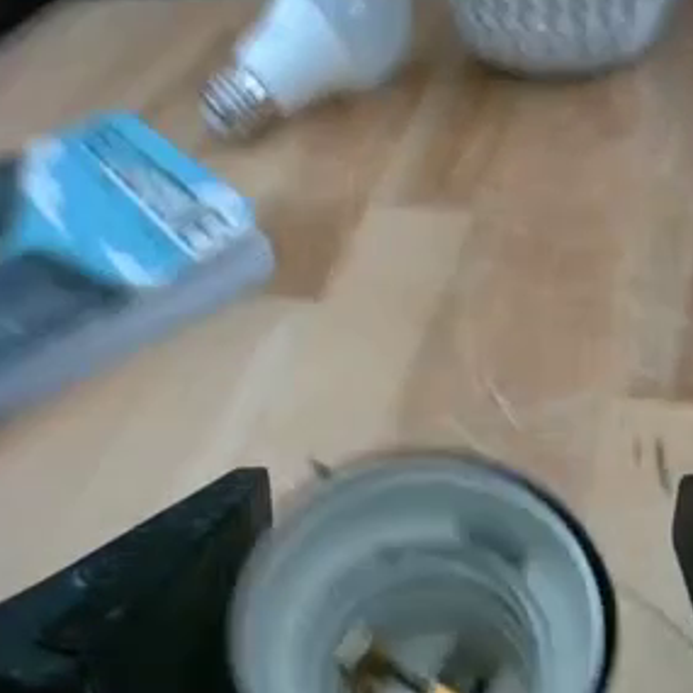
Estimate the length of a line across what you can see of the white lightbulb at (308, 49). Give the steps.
True span ≈ 5.3 cm
Edge pixels: (255, 18), (370, 86)
Span in the image = √((370 - 255)² + (86 - 18)²) = 134 px
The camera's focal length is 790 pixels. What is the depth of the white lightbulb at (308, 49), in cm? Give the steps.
Distance = focal length · true span / span in the image = 790 · 5.3 / 134 = 31.2 cm
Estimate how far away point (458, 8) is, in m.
0.32
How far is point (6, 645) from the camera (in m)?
0.06
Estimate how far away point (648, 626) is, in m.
0.15
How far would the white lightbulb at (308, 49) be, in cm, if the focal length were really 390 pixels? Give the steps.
Distance = focal length · true span / span in the image = 390 · 5.3 / 134 = 15.4 cm
